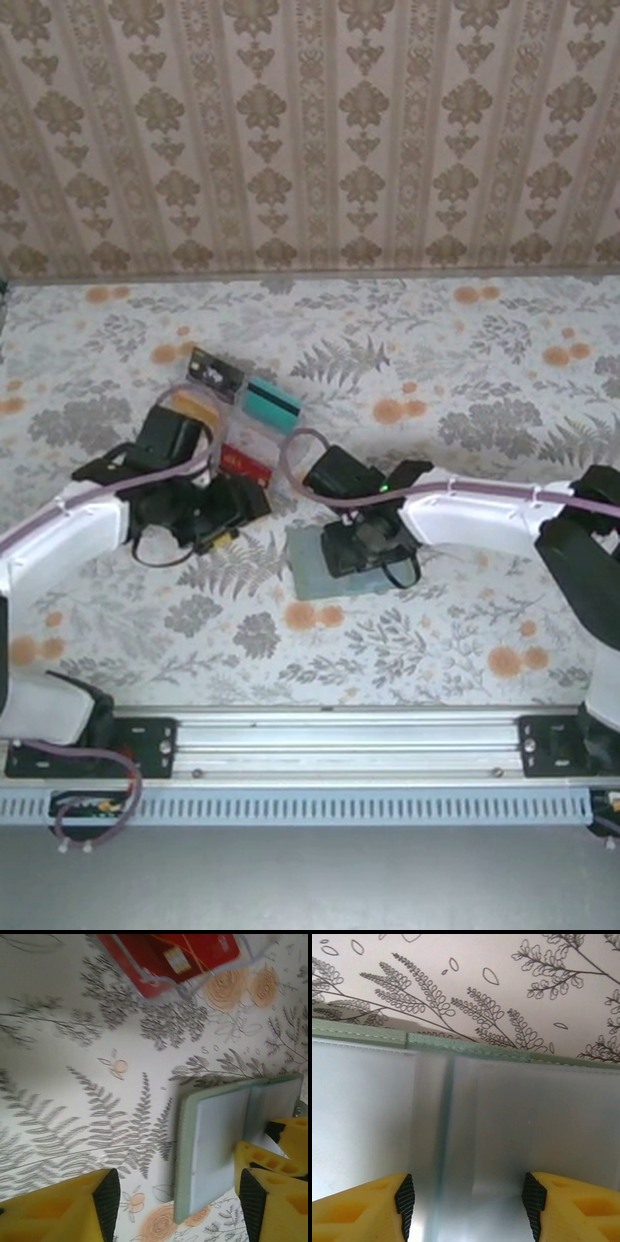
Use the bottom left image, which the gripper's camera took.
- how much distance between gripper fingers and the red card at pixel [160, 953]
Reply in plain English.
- Straight-line range from the fingertips to the red card at pixel [160, 953]: 96 mm.
